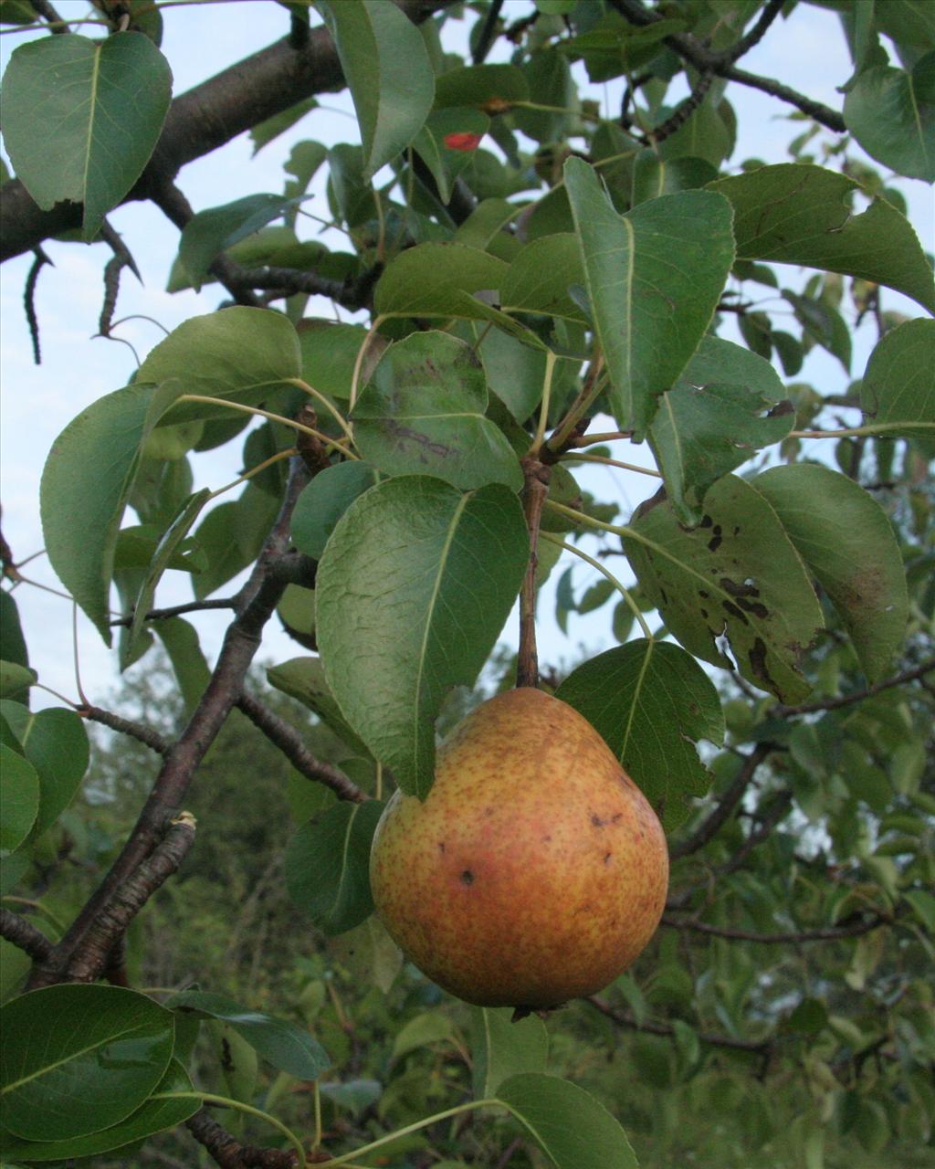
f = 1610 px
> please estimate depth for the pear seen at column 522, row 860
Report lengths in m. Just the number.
0.372
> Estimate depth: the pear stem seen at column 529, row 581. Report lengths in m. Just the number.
0.418
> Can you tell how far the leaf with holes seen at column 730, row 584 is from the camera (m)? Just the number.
0.433
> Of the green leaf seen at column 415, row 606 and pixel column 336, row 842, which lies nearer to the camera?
green leaf seen at column 415, row 606
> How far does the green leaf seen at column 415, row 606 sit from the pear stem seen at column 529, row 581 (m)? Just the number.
0.043
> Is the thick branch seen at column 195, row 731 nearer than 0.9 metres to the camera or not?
Yes
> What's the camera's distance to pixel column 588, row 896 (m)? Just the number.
0.372
